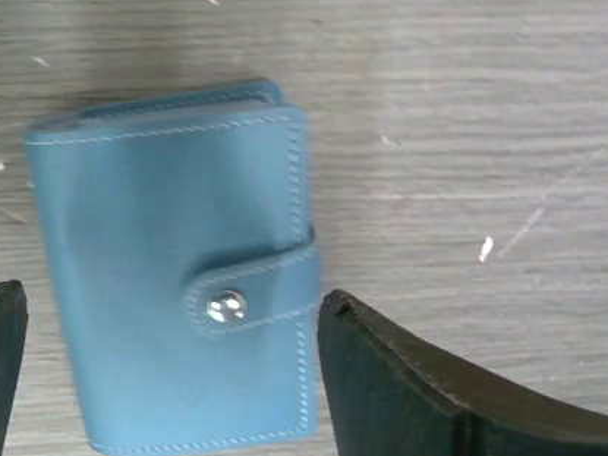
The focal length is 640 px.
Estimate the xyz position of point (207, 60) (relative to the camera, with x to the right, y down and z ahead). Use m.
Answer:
(-0.028, -0.048, 0.179)

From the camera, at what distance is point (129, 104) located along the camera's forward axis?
171 millimetres

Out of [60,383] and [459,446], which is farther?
[60,383]

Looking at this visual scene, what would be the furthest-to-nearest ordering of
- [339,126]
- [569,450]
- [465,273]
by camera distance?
[465,273], [339,126], [569,450]

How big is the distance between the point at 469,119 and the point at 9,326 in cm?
14.7

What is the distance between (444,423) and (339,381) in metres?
0.052

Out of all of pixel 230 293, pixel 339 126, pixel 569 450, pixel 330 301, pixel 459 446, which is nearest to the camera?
pixel 569 450

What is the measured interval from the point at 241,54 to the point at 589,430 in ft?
0.450

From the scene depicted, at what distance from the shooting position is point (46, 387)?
0.660 feet

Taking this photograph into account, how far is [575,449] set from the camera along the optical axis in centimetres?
6.0

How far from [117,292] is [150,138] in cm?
4.3

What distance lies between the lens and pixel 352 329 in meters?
0.127

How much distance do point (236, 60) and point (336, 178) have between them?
0.048 metres

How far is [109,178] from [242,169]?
3.4cm

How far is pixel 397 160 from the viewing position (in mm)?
205

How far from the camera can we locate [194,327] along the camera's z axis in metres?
0.173

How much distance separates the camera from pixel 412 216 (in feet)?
0.698

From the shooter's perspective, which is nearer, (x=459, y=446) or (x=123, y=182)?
(x=459, y=446)

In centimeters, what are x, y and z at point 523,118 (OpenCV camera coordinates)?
(6.6, -3.4, 21.0)

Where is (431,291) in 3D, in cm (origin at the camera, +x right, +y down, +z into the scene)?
(4.1, 2.1, 22.4)

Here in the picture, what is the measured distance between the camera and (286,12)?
0.180 metres

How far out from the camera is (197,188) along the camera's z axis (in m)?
0.161
